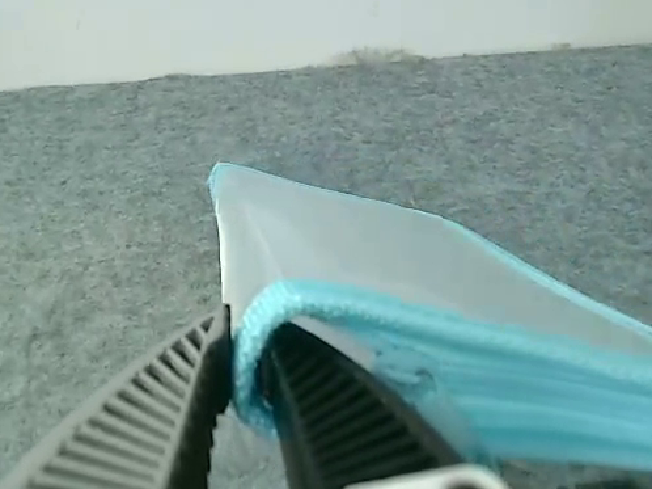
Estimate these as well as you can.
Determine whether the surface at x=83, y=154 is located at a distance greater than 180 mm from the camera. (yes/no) Yes.
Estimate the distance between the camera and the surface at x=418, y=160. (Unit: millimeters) 385 mm.
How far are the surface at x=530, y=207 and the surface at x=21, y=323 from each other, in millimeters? 284 mm.
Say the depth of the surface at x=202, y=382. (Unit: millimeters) 102 mm.
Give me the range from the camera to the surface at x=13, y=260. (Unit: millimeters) 324 mm.
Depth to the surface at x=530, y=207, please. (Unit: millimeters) 349 mm.
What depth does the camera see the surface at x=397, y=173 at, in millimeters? 375 mm.
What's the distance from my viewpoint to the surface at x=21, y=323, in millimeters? 293 mm.
